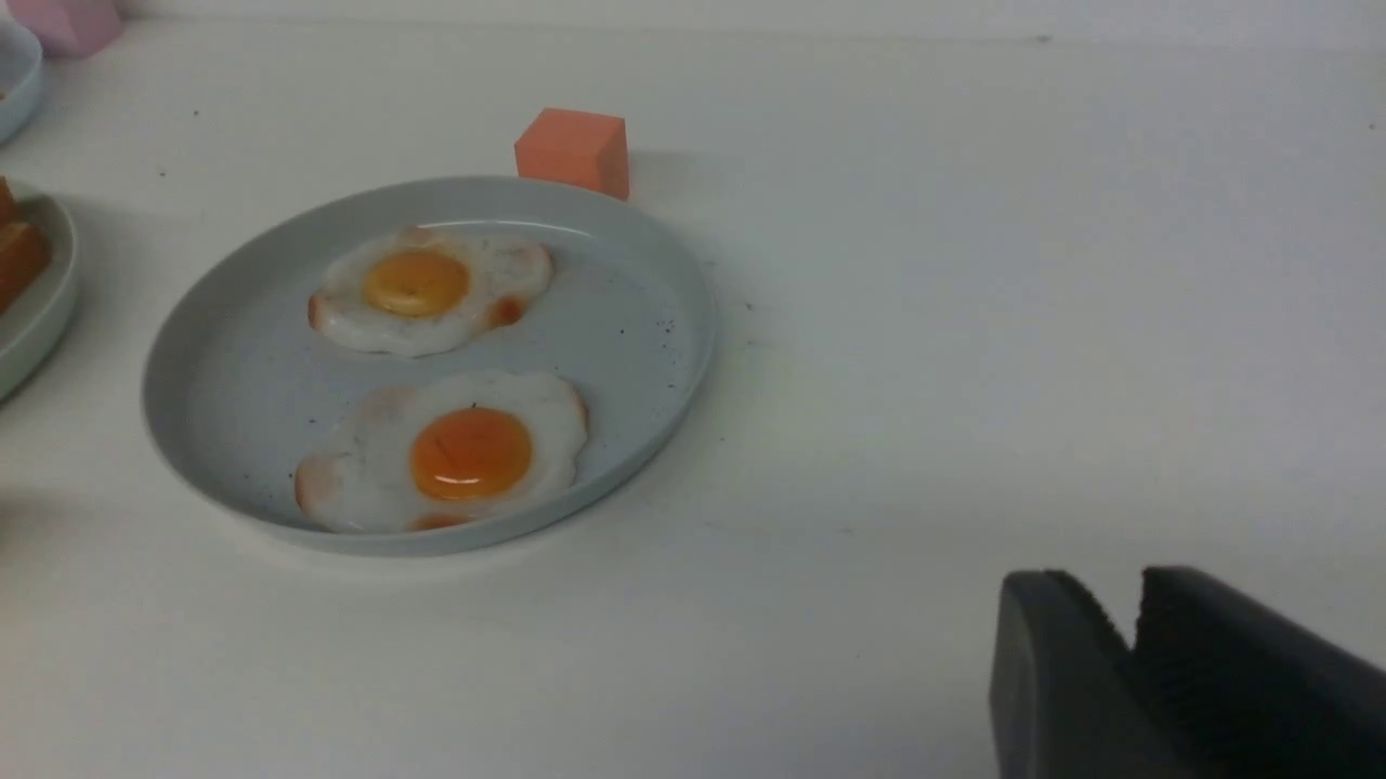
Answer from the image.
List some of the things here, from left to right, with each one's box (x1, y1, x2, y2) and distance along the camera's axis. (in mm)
light green bowl: [0, 180, 78, 399], 332 mm
brown toy food: [0, 222, 51, 314], 375 mm
gray plate: [142, 177, 716, 555], 333 mm
fried egg: [295, 370, 588, 533], 300 mm
fried egg: [309, 227, 553, 357], 359 mm
orange block: [514, 108, 629, 200], 385 mm

